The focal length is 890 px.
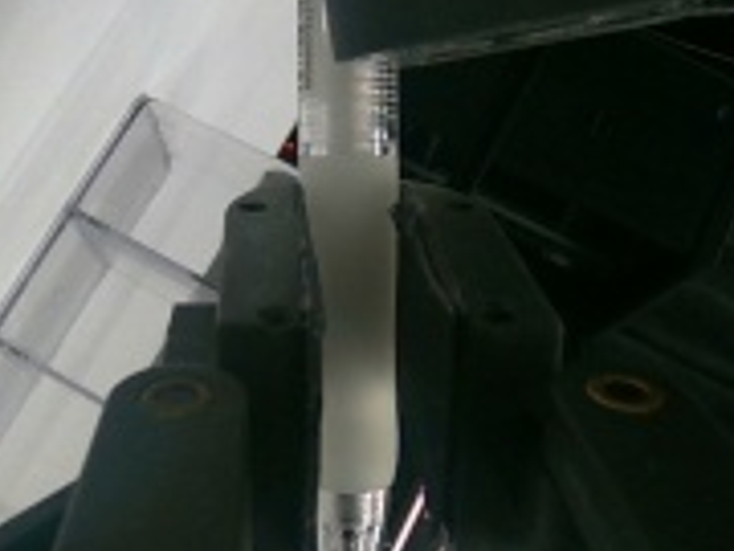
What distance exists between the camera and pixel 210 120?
13.07 inches

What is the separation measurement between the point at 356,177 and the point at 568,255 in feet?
7.25

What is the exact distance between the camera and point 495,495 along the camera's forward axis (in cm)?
7.3

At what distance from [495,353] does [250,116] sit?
324mm

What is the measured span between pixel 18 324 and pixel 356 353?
0.565 ft

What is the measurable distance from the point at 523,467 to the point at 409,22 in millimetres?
42

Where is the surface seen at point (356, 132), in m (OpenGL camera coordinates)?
(-0.001, 0.014, -0.088)

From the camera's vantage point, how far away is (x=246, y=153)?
10.04 inches

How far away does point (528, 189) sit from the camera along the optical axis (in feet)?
6.80

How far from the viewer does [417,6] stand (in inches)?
3.33

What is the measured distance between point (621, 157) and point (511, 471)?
209.7 cm

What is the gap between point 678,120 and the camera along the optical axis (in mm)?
2101

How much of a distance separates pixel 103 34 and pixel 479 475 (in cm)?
17.8

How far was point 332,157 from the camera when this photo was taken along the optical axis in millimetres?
88

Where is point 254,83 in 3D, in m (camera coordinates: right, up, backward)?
(-0.047, 0.079, -0.359)

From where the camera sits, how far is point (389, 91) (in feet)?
0.29

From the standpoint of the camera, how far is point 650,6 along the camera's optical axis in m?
0.08

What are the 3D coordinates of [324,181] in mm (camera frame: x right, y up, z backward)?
(-4, 9, -89)
